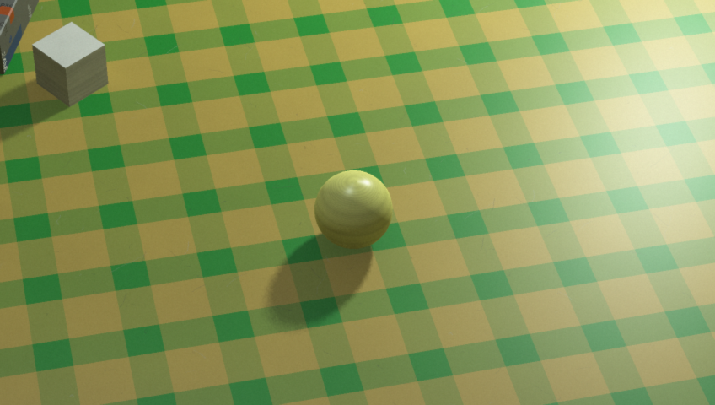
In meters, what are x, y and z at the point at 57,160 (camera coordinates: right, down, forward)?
(-0.160, -0.022, 0.967)

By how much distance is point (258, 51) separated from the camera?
3.400 ft

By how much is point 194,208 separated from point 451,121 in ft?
0.509

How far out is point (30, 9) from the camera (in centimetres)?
104.9

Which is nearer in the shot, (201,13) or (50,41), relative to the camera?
(50,41)

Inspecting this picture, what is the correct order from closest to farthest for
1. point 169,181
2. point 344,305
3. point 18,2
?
1. point 344,305
2. point 169,181
3. point 18,2

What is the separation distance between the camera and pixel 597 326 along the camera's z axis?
0.893 metres

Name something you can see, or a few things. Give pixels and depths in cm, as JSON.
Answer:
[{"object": "ball", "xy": [353, 209], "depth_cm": 89.8}]

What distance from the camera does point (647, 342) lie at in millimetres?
887

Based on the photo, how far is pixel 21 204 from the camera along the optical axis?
3.092 ft

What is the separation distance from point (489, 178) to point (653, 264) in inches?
3.99

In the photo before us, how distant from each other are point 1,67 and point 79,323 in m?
0.195

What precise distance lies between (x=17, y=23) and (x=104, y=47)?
0.065 meters

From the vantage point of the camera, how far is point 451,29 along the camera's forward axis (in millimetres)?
1056

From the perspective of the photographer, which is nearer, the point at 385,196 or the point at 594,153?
the point at 385,196

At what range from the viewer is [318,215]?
91.0 centimetres

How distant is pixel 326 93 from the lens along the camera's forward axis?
39.86 inches

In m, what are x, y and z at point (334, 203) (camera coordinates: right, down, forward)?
(-0.012, 0.001, 0.901)
